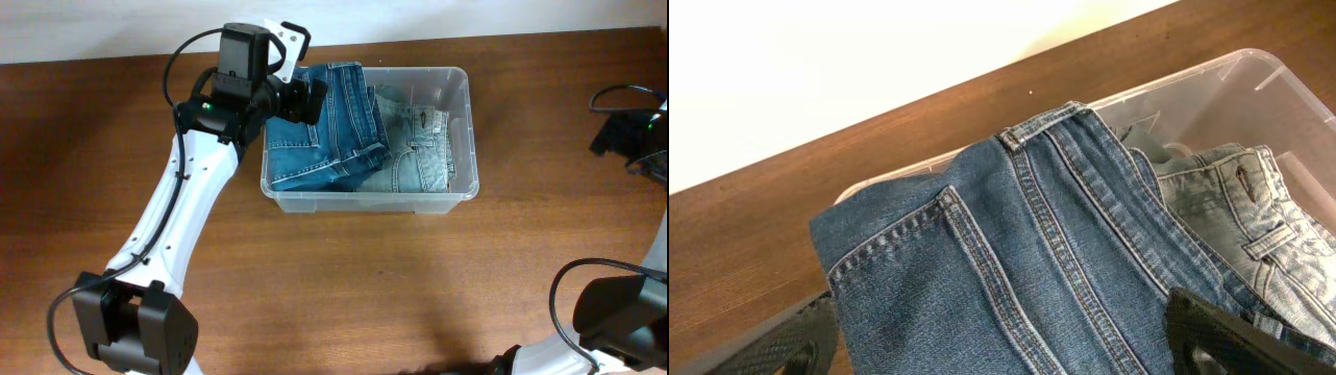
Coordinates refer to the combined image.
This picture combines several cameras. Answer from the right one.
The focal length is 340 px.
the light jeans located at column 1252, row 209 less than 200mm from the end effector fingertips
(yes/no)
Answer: no
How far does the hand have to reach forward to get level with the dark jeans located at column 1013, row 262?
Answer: 98mm
